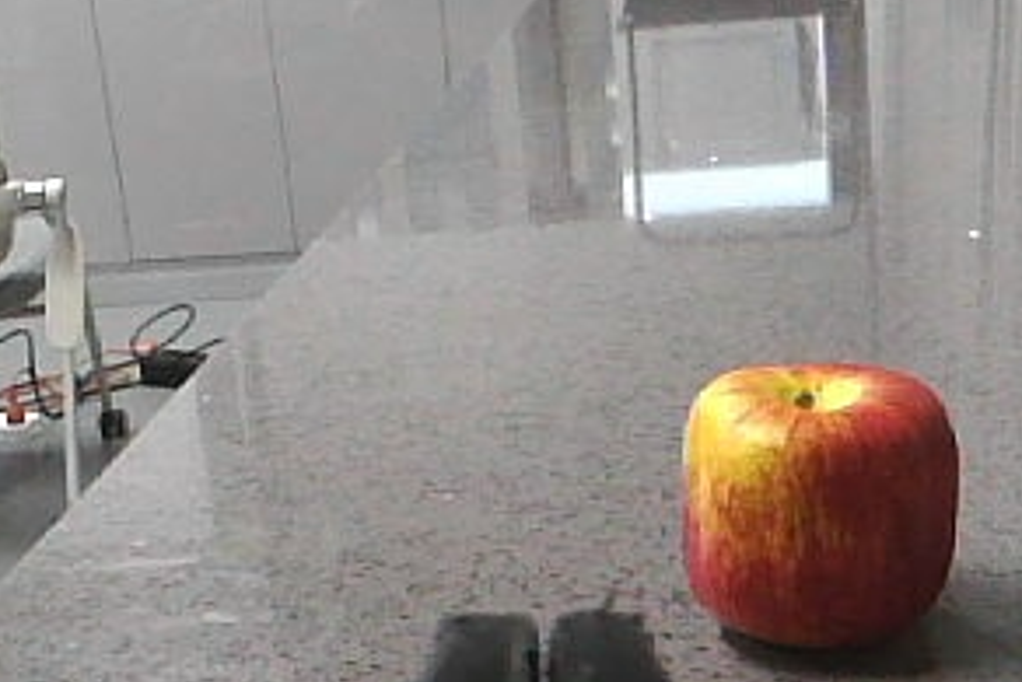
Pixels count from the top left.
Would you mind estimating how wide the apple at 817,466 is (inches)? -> ~2.5 in
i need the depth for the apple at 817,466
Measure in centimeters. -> ~40.3 cm
